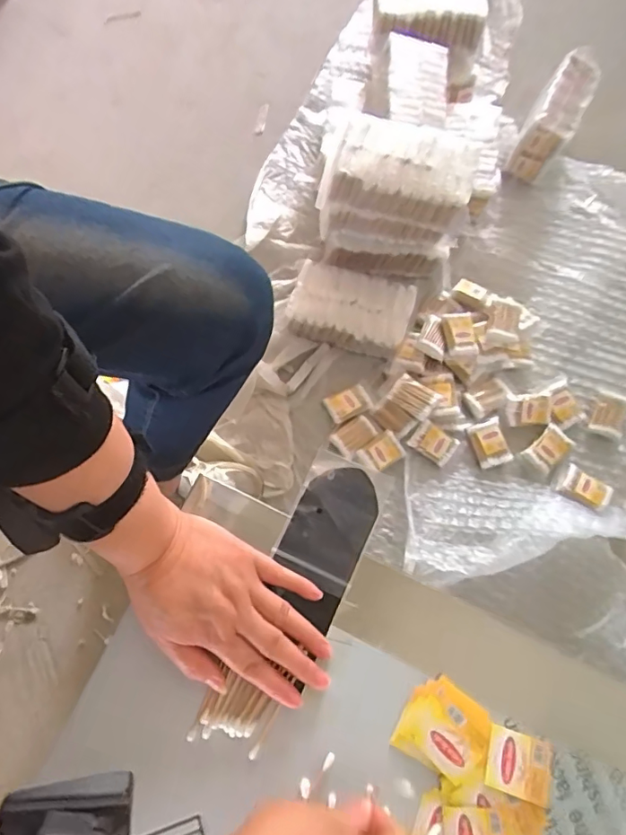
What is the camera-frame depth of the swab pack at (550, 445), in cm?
87.3
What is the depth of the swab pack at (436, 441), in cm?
88.2
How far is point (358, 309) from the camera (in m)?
0.870
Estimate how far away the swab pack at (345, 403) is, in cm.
90.3
